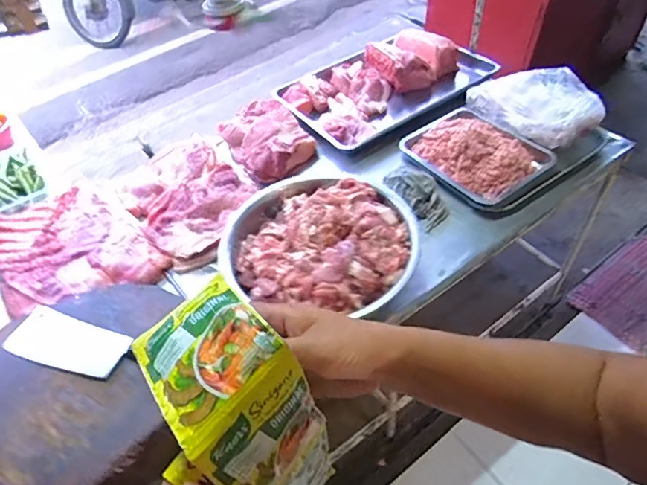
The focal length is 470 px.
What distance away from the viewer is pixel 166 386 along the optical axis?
31.9 centimetres

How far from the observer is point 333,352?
337 mm

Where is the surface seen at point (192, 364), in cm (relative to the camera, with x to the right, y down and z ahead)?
(-8.9, 8.3, 31.8)

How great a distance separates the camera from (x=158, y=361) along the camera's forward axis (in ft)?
1.104

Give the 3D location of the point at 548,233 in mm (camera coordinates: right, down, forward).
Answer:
(913, -35, 1904)

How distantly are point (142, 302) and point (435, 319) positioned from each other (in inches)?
48.82

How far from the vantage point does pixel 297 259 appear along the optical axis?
32.65 inches

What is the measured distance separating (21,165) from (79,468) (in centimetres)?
87.6

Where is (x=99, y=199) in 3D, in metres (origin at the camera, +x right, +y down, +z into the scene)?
(-0.540, -0.103, 1.129)

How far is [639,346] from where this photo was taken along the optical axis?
1541 millimetres

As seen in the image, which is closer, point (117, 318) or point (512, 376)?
point (512, 376)

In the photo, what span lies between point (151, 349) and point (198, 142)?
0.981m

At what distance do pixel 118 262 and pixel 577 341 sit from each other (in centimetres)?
145.4

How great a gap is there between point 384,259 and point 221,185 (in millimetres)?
468

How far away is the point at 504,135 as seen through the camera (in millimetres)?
1163

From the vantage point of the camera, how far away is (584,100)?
109.9cm

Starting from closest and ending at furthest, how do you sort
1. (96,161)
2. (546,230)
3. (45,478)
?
1. (45,478)
2. (546,230)
3. (96,161)

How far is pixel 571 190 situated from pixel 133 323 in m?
1.024

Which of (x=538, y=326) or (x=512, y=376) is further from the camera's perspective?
(x=538, y=326)

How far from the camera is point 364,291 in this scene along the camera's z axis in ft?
2.667

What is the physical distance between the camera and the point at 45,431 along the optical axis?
700 millimetres

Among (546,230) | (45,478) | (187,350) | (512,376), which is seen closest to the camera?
(187,350)

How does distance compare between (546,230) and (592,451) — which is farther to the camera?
(546,230)
